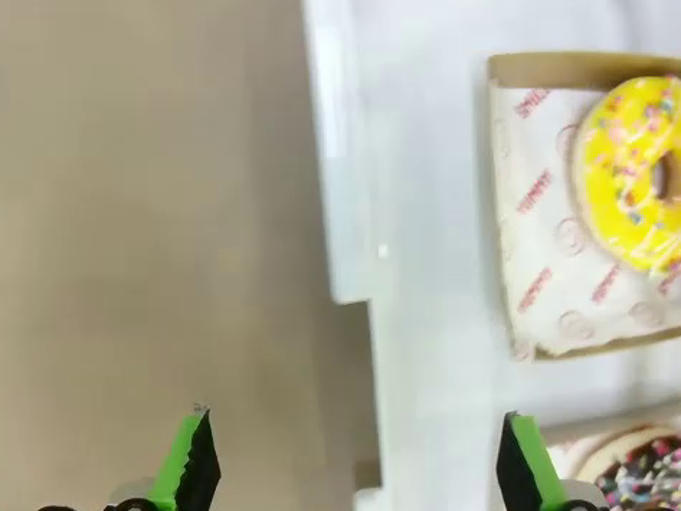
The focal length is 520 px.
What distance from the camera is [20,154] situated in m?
0.236

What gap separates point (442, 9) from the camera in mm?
218

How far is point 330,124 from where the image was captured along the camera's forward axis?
0.686 ft

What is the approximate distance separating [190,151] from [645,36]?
0.782 feet

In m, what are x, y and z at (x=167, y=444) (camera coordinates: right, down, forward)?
(-0.094, 0.101, 0.260)

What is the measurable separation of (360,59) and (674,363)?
0.770ft

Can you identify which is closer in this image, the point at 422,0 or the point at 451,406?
the point at 422,0

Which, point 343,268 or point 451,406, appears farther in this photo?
point 451,406

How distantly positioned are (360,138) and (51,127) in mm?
158

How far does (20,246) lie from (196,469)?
0.188m

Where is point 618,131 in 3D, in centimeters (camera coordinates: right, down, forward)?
(12.1, -5.5, 20.2)

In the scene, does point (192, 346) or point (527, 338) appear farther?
point (192, 346)

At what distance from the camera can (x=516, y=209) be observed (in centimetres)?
22.9

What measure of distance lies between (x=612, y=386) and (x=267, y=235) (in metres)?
0.199

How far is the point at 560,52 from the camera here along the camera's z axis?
0.643 feet

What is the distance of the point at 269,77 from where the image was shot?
0.233m

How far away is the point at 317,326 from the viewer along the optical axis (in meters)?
0.251

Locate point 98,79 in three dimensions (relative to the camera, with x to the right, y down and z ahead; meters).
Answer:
(-0.119, -0.089, 0.231)

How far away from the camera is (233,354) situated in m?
0.253

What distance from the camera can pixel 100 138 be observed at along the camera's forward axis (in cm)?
23.6

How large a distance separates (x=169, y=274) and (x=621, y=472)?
25.2 centimetres
